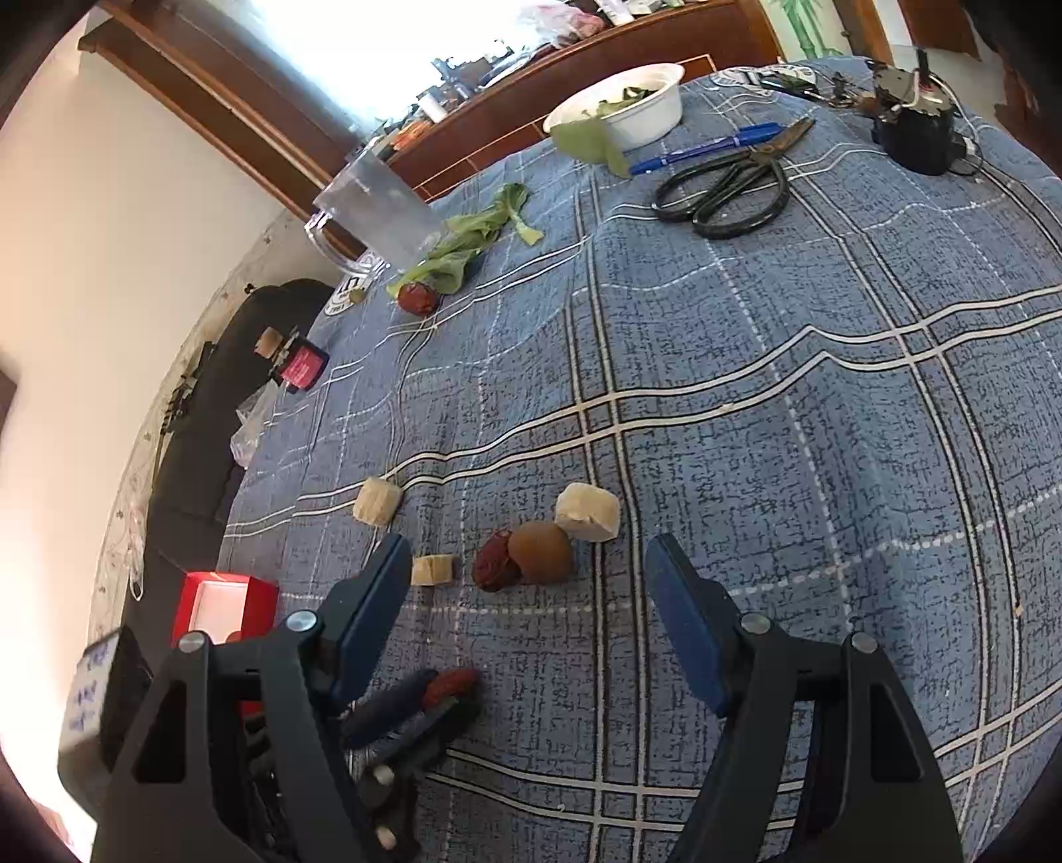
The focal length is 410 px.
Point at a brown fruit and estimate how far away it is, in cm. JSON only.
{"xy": [539, 546], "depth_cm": 14.7}
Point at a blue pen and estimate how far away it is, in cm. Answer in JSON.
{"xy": [757, 133], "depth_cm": 20.4}
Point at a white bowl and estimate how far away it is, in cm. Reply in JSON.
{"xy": [650, 118], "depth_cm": 25.5}
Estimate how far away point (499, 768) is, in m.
0.125
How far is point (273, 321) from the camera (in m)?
1.125
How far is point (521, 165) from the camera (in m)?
0.406
